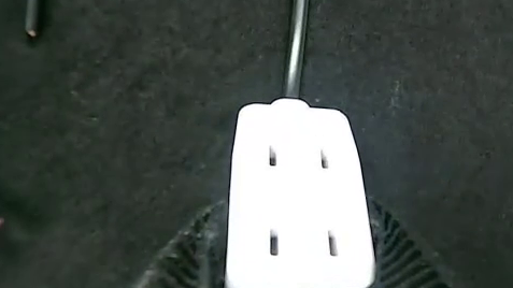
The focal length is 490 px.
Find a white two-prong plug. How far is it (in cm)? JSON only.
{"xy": [299, 250], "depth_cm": 9.9}
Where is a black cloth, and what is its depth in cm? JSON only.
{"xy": [456, 36], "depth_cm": 16.5}
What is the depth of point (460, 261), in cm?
15.3
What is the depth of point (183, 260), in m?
0.100
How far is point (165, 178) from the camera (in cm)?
12.6
